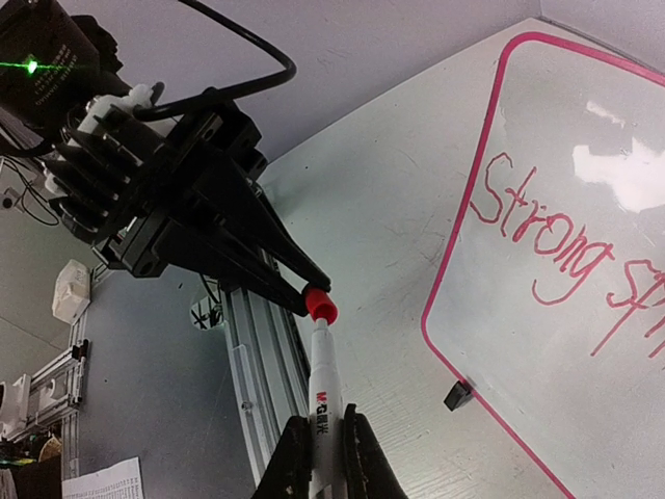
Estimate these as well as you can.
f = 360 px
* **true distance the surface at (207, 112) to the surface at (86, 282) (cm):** 83
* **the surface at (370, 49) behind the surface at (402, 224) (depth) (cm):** 14
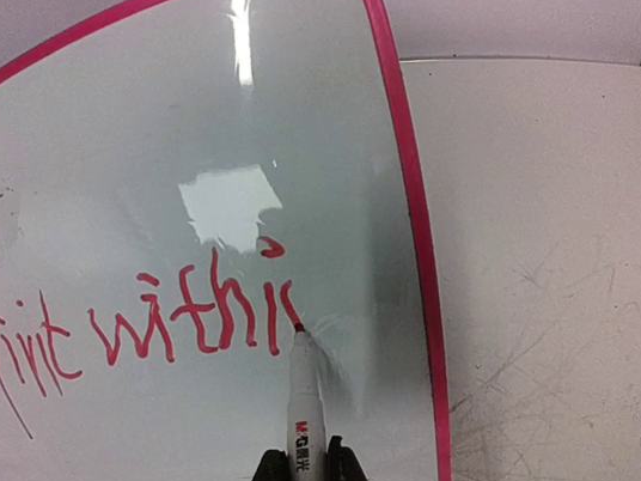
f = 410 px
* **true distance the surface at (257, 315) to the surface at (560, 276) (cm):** 25
